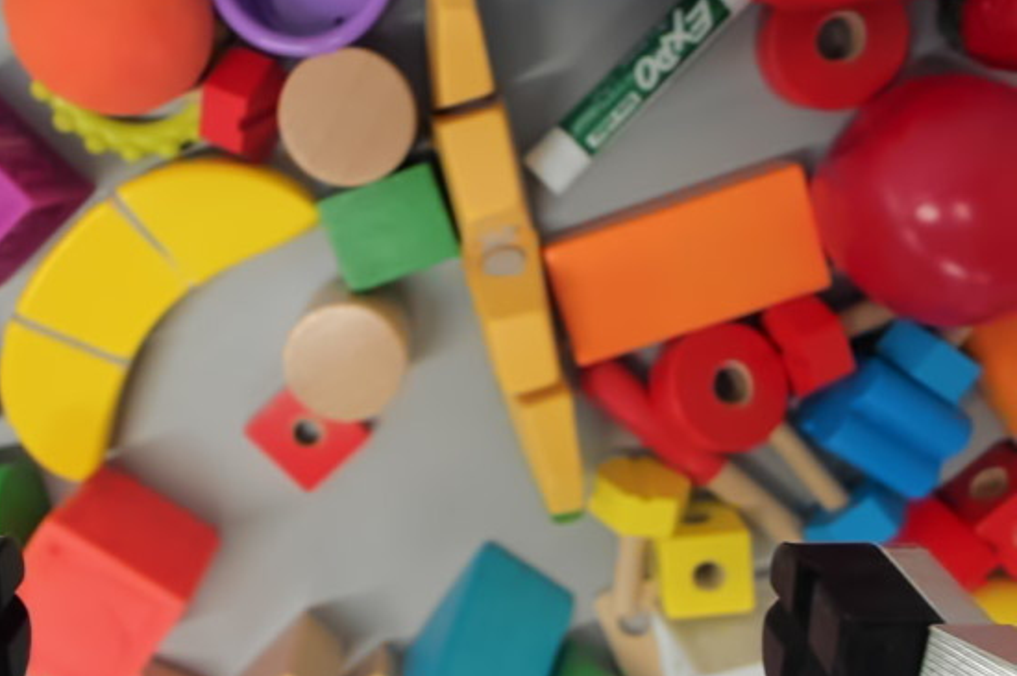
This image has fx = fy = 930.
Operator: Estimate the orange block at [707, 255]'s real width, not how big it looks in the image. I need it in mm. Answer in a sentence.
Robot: The real width of the orange block at [707, 255] is roughly 46 millimetres.
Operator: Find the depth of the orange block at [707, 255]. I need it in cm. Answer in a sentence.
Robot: The camera is separated from the orange block at [707, 255] by 32.2 centimetres.
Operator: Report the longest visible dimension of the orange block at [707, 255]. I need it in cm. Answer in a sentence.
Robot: The estimate for the length of the orange block at [707, 255] is 9.0 centimetres.
